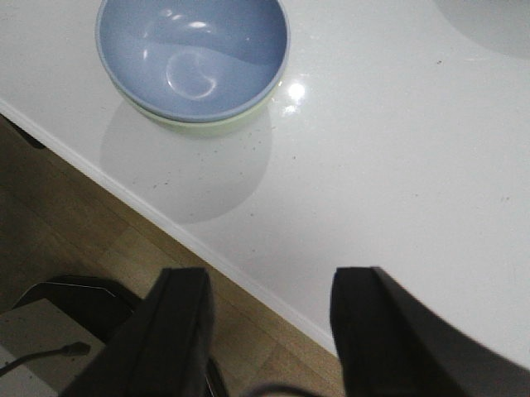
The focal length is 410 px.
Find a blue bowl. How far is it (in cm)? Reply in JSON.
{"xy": [194, 61], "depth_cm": 35.4}
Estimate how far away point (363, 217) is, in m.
0.330
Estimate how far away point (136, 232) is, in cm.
118.7
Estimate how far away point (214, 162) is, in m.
0.338
